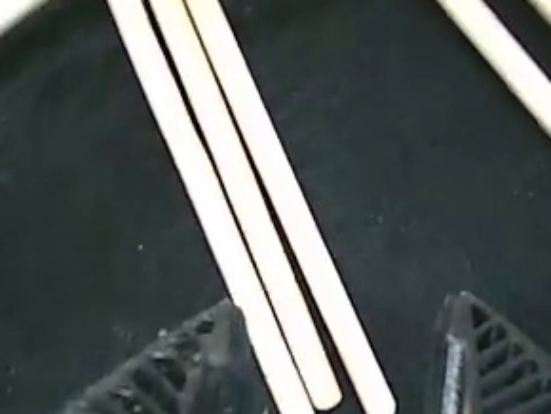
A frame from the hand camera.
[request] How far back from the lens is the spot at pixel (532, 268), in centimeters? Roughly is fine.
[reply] roughly 17 centimeters
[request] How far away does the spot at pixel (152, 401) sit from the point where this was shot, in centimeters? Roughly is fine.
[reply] roughly 11 centimeters
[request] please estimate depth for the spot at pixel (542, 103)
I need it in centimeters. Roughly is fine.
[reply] roughly 17 centimeters
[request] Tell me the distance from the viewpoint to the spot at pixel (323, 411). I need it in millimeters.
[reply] roughly 165 millimeters
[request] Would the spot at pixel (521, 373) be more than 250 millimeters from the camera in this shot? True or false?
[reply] false
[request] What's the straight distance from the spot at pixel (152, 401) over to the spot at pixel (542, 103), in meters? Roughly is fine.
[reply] roughly 0.10 meters
